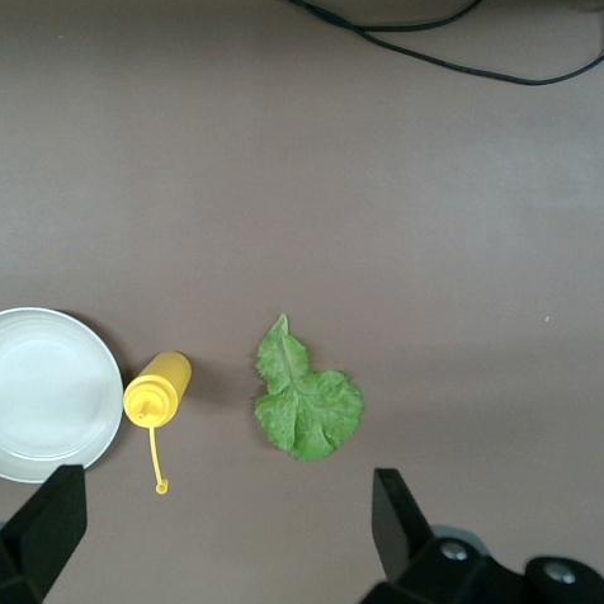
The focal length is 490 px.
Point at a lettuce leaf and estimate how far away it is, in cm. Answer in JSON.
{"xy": [303, 405], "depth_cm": 56.5}
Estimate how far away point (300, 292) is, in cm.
57.0
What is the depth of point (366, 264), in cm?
57.0
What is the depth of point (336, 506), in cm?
59.1
